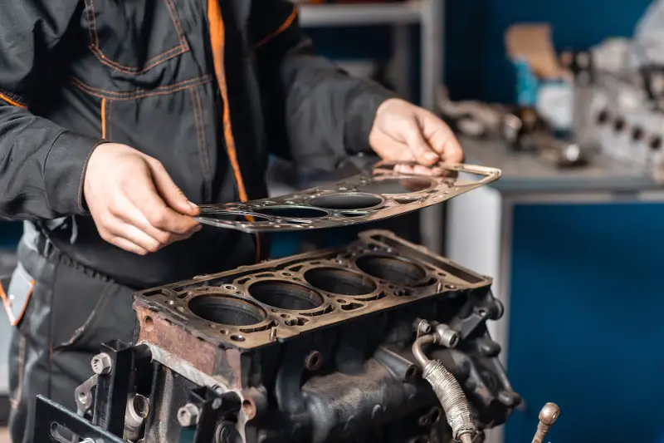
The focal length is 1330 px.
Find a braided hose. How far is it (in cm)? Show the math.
Location: (446, 392)
Edges: (418, 338), (471, 440)
Span in the image = √((471 - 418)² + (440 - 338)²) = 115 px
Real span ≈ 12.0 cm
Distance from the camera = focal length · real span / span in the image = 1330 · 12.0 / 115 = 138.8 cm
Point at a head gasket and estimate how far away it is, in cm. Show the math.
Location: (352, 199)
Edges: (200, 222), (499, 174)
Span in the image = √((499 - 200)² + (222 - 174)²) = 303 px
Real span ≈ 34.0 cm
Distance from the camera = focal length · real span / span in the image = 1330 · 34.0 / 303 = 149.2 cm
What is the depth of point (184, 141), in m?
1.60
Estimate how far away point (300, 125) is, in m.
1.80
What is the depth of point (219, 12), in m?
1.60
